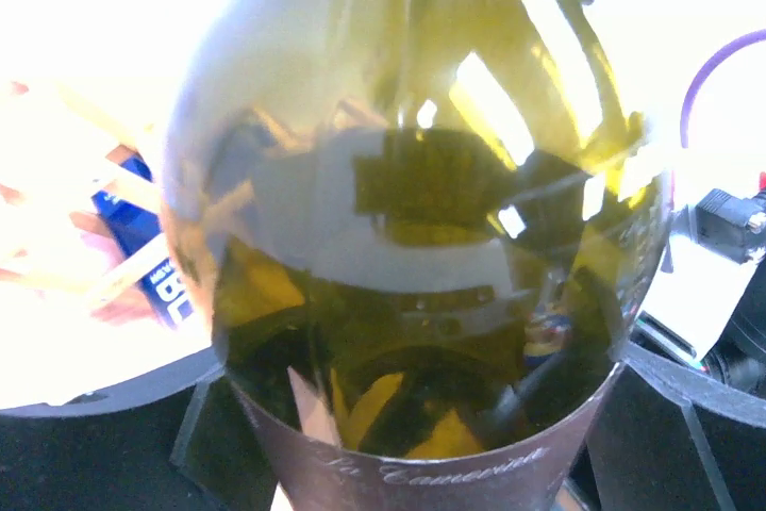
Is the bottle @ (x=415, y=215) less than 20 cm from where the fingers end? (Y/N) -> Y
